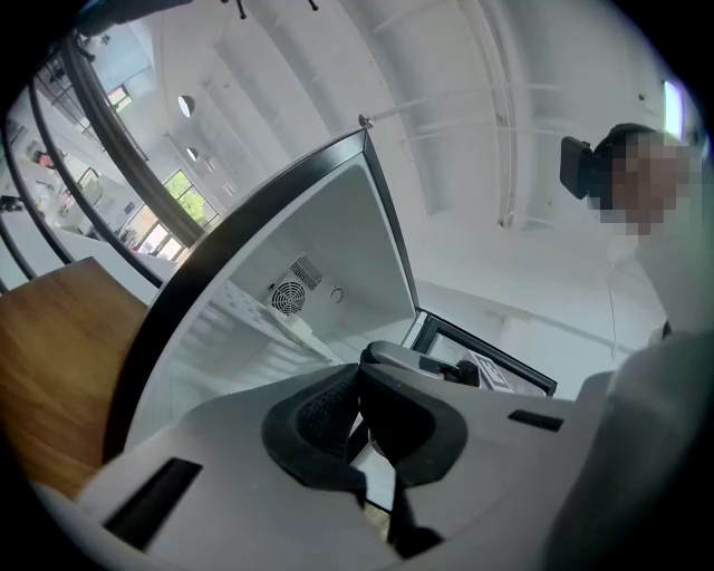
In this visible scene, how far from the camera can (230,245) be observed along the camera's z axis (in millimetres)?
116

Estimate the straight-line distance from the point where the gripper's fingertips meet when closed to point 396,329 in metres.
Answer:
0.34

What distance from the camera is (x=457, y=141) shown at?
1.70 m

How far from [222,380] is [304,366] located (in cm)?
20.8

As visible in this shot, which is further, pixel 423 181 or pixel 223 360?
pixel 423 181

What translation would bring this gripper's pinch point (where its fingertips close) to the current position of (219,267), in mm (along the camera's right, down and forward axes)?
(-120, -67, 4)

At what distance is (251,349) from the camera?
30.9cm

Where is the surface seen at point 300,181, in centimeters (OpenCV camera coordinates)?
(-5.5, -9.8, 14.1)

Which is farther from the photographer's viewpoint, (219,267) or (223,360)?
(223,360)

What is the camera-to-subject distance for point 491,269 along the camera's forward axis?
227.7 cm

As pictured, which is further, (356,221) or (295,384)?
(356,221)

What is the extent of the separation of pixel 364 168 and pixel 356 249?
159mm

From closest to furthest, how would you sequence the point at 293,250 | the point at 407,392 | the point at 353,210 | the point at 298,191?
the point at 407,392 < the point at 298,191 < the point at 353,210 < the point at 293,250

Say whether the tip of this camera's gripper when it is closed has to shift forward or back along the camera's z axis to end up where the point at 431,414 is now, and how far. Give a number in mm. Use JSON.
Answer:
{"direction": "back", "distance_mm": 57}

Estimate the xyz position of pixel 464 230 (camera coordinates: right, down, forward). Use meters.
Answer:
(1.906, -0.969, 2.648)

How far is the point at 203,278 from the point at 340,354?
1.287 feet

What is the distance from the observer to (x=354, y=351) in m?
0.43

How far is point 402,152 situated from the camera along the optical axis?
2.29 metres

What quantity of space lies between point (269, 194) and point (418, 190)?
3.36m

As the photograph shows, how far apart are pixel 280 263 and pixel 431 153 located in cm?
293.5

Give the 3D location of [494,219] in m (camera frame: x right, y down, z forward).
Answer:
(2.330, -1.114, 2.305)

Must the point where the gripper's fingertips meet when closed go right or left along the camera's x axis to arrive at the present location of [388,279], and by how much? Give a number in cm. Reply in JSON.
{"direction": "right", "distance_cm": 6.1}

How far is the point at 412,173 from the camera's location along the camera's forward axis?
2552 mm

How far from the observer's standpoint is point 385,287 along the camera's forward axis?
15.78 inches

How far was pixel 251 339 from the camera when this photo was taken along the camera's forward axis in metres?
0.30

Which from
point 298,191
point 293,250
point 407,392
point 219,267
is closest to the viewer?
point 407,392

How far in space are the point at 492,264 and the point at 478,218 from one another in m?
0.92
